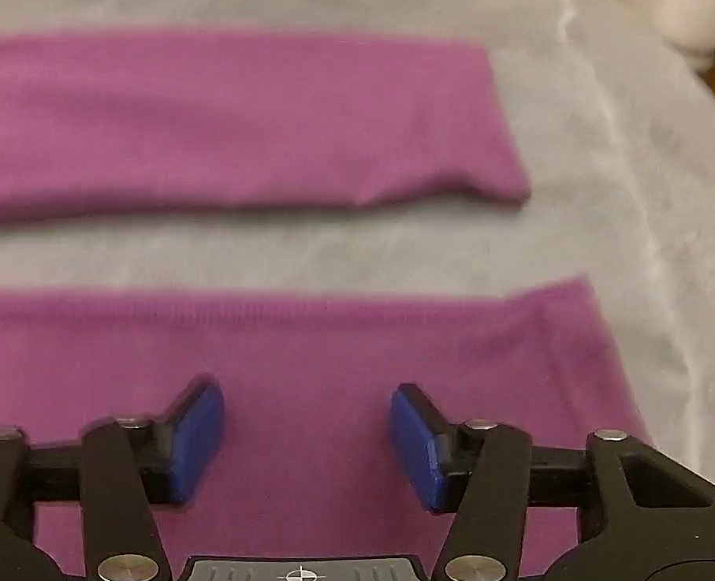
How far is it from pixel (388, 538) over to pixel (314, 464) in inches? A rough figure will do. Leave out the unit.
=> 1
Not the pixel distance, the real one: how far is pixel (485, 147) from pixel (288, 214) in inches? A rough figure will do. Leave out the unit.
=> 4
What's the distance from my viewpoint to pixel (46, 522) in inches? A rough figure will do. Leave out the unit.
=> 5
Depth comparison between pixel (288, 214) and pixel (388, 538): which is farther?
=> pixel (288, 214)
